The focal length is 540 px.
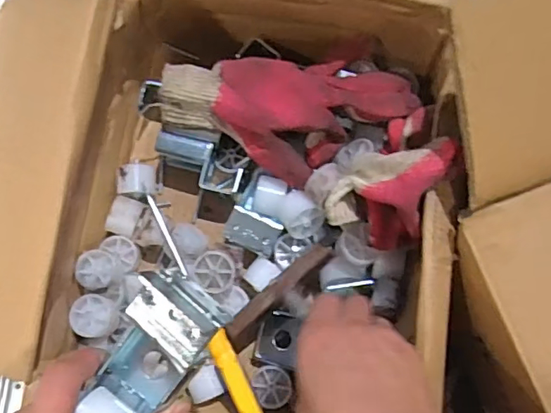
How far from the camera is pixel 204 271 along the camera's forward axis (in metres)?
0.446

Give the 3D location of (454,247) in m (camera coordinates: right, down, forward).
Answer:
(0.128, 0.029, 0.392)

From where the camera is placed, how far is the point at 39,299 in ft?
1.185

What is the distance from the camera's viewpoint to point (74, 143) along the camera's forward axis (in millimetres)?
380

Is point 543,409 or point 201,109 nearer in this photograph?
point 543,409

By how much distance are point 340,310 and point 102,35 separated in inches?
10.47

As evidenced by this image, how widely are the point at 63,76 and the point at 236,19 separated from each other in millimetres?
169

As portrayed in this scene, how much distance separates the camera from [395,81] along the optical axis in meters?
0.469

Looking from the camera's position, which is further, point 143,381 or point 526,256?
point 526,256

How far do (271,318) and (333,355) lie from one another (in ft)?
0.505

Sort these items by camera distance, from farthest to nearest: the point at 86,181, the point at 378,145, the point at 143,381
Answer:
1. the point at 378,145
2. the point at 86,181
3. the point at 143,381

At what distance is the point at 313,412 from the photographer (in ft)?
1.026

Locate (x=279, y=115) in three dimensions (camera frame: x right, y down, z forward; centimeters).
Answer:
(0.3, -7.4, 43.7)

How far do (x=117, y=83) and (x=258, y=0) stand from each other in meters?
0.142

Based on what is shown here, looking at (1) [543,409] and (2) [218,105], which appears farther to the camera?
(2) [218,105]

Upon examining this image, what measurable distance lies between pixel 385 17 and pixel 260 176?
0.169m

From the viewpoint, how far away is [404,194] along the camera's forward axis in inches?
14.65

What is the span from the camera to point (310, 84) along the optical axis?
0.444 m

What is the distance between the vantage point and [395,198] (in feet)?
1.228

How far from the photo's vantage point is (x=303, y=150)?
46.5cm

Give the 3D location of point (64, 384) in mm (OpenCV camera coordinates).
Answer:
(-107, 90, 266)

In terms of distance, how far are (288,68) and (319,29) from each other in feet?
0.181

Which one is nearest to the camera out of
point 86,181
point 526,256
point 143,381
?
point 143,381
